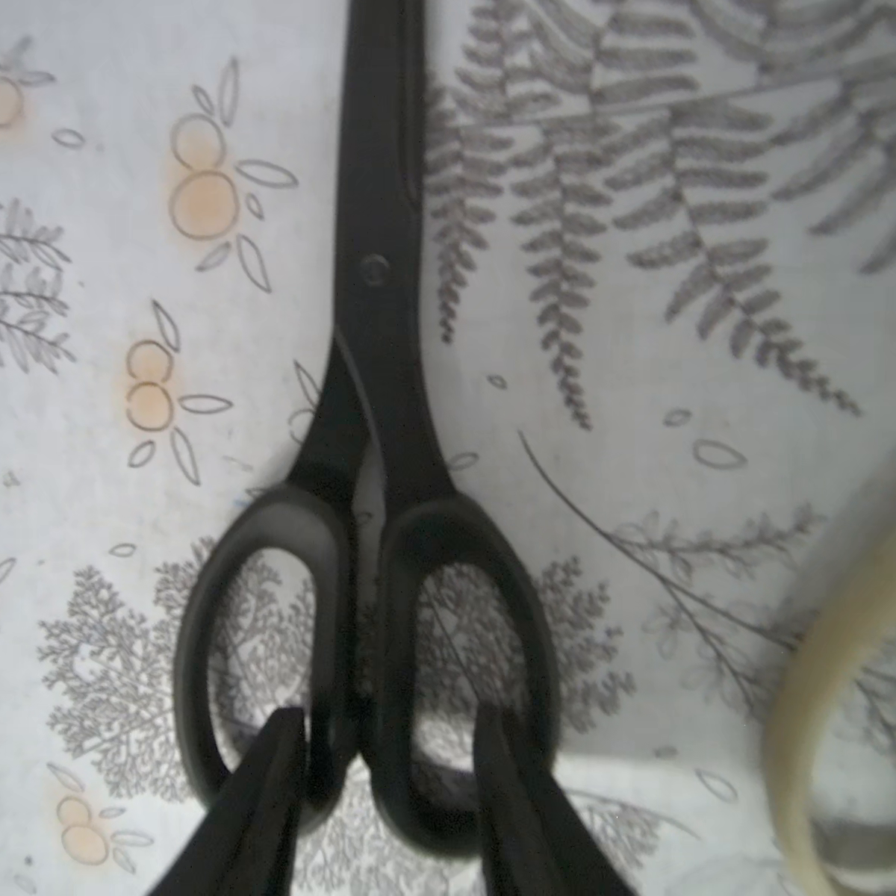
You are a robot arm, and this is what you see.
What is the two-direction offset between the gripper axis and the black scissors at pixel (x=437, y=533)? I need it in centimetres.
0.8 cm to the right; 3.5 cm up
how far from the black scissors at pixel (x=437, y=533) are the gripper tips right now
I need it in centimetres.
Around 3.8 cm
